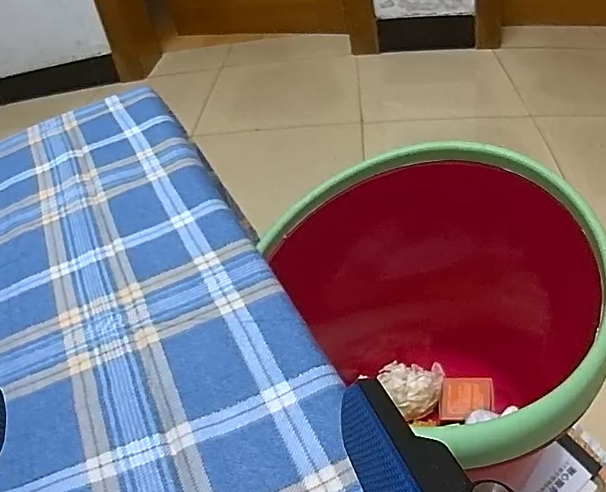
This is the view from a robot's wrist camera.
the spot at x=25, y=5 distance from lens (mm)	1751
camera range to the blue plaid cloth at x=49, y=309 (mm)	296
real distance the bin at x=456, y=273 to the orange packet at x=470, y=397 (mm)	113
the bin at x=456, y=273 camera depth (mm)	458
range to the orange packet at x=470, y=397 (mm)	468
